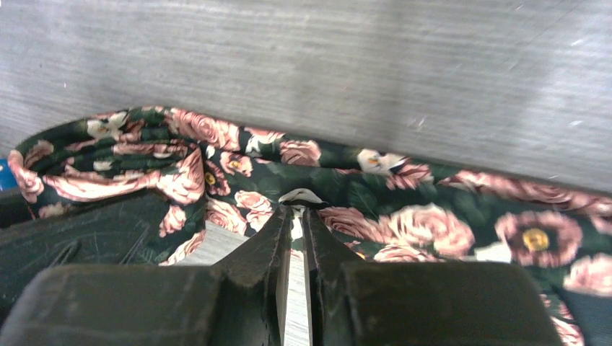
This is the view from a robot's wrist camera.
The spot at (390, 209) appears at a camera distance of 123 mm.
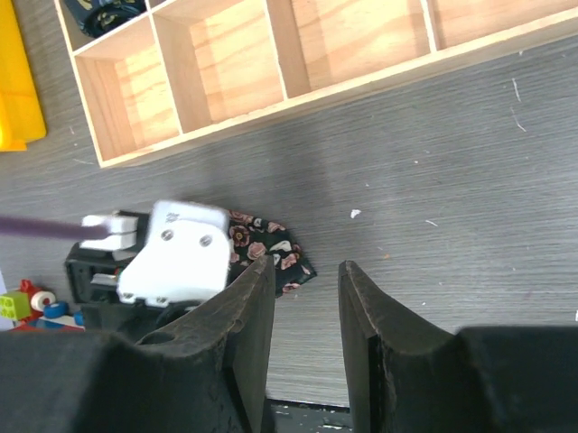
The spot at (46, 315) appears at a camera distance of 542 mm.
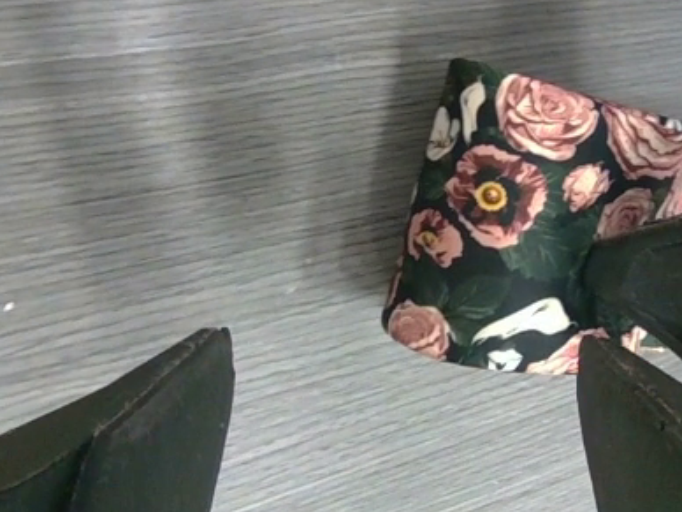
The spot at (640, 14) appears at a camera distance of 223 mm.
